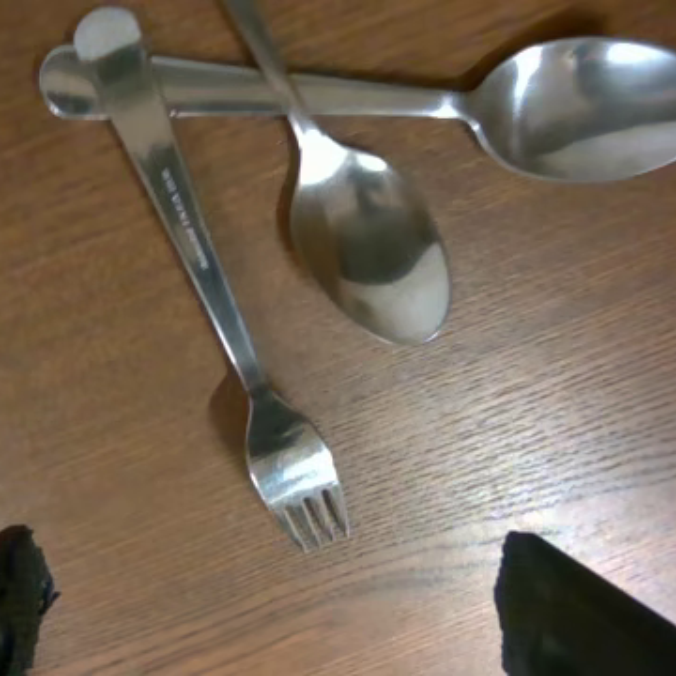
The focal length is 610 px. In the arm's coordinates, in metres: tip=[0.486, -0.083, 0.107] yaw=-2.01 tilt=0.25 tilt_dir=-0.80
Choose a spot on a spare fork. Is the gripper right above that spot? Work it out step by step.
Spare fork: at (235, 357)
Spot straight below the gripper: (239, 377)
Gap right in the image ≈ -0.002 m
Gap up in the image ≈ 0.007 m
Image right, in the arm's axes = (cos(yaw), sin(yaw)) = (cos(-2.01), sin(-2.01)) = (-0.425, -0.905)
Image up, in the arm's axes = (-sin(yaw), cos(yaw)) = (0.905, -0.425)
Move = gap right × image right + gap up × image up = -0.002 × (-0.425, -0.905) + 0.007 × (0.905, -0.425) = (0.007, -0.001) m
New position = tip + move = (0.486, -0.083) + (0.007, -0.001) = (0.493, -0.084) m
Distance to move = √(0.007² + (-0.001)²) = 0.007 m
Lined up (within 0.02 m)? 0.007 < 0.02, so yes
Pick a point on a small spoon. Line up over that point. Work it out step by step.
Small spoon: at (370, 235)
Spot straight below the gripper: (239, 377)
Gap right in the image ≈ 0.036 m
Gap up in the image ≈ 0.047 m
Image right, in the arm's axes = (cos(yaw), sin(yaw)) = (cos(-2.01), sin(-2.01)) = (-0.425, -0.905)
Image up, in the arm's axes = (-sin(yaw), cos(yaw)) = (0.905, -0.425)
Move = gap right × image right + gap up × image up = 0.036 × (-0.425, -0.905) + 0.047 × (0.905, -0.425) = (0.027, -0.053) m
New position = tip + move = (0.486, -0.083) + (0.027, -0.053) = (0.513, -0.136) m
Distance to move = √(0.027² + (-0.053)²) = 0.059 m
Lined up before the move (within 0.02 m)? 0.059 ≥ 0.02, so no
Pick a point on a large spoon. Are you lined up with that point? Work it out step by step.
Large spoon: at (573, 107)
Spot straight below the gripper: (239, 377)
Gap right in the image ≈ 0.100 m
Gap up in the image ≈ 0.085 m
Image right, in the arm's axes = (cos(yaw), sin(yaw)) = (cos(-2.01), sin(-2.01)) = (-0.425, -0.905)
Image up, in the arm's axes = (-sin(yaw), cos(yaw)) = (0.905, -0.425)
Move = gap right × image right + gap up × image up = 0.100 × (-0.425, -0.905) + 0.085 × (0.905, -0.425) = (0.034, -0.127) m
New position = tip + move = (0.486, -0.083) + (0.034, -0.127) = (0.520, -0.210) m
Distance to move = √(0.034² + (-0.127)²) = 0.131 m
Lined up (within 0.02 m)? 0.131 ≥ 0.02, so no
